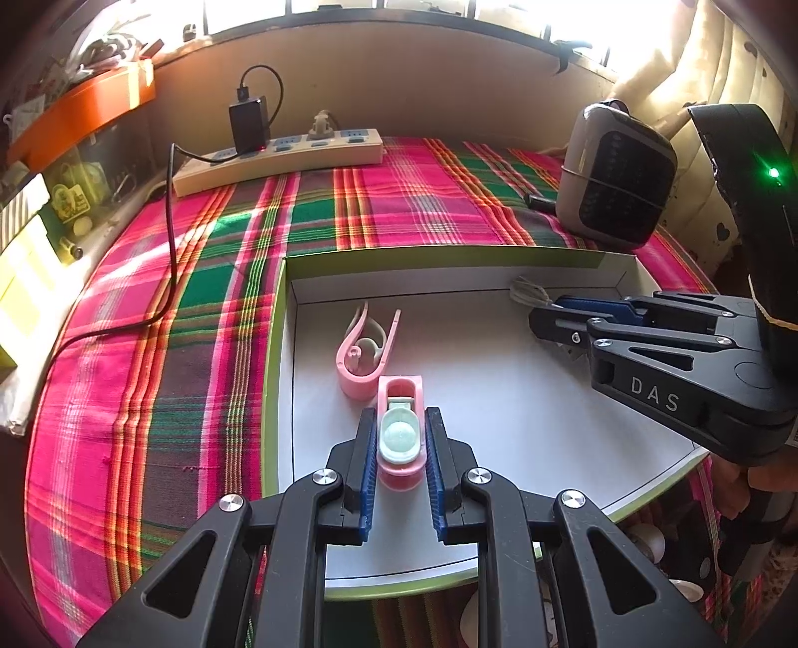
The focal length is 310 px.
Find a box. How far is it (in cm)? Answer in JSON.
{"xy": [508, 392], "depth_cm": 14.4}
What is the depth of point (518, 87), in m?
0.348
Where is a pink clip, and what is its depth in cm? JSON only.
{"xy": [358, 372], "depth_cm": 13.3}
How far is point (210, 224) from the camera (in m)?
0.226
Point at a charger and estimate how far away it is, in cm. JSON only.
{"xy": [250, 124], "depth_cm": 24.9}
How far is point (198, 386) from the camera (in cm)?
13.7
